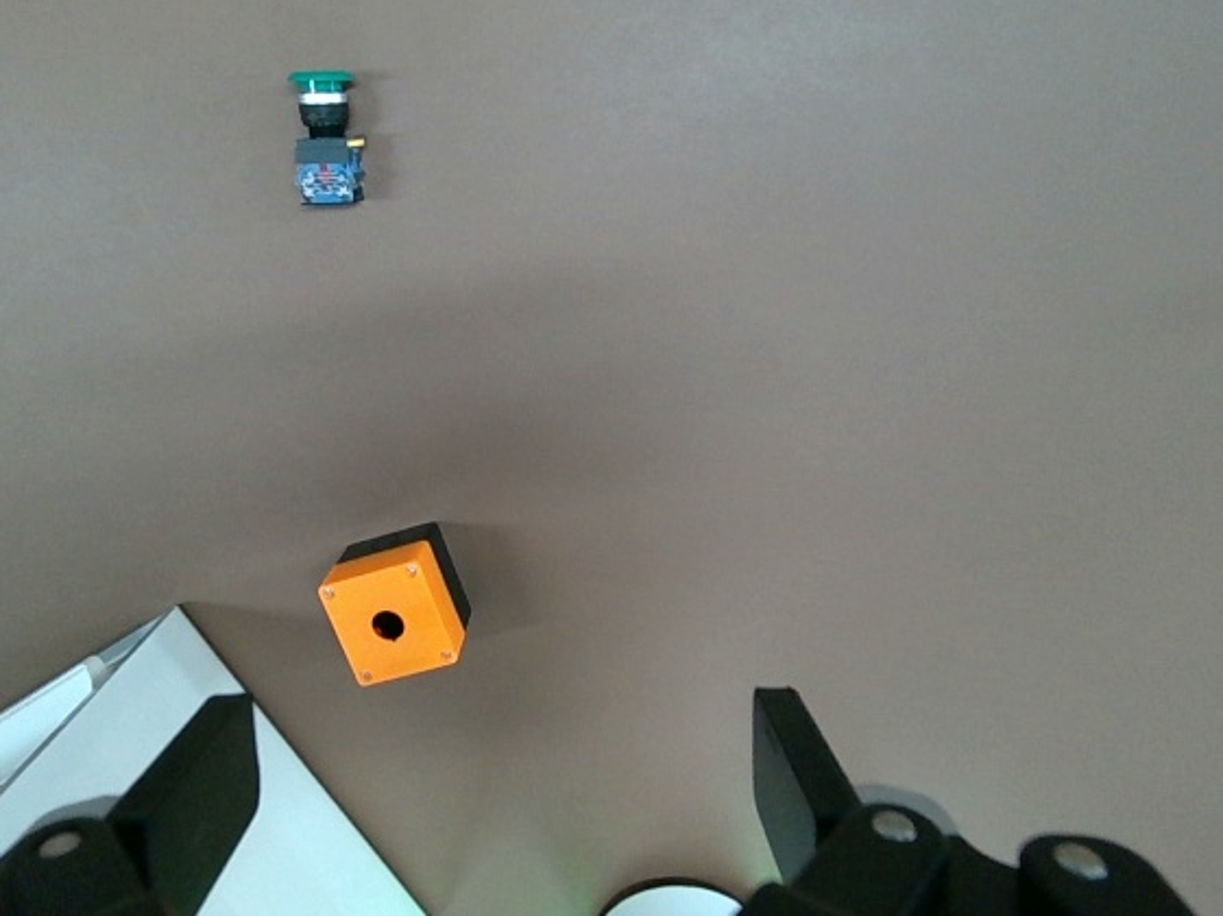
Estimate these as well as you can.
teleop here, will the orange box at (393, 598) fit between the pads at 12cm open? Return a boolean.
=> True
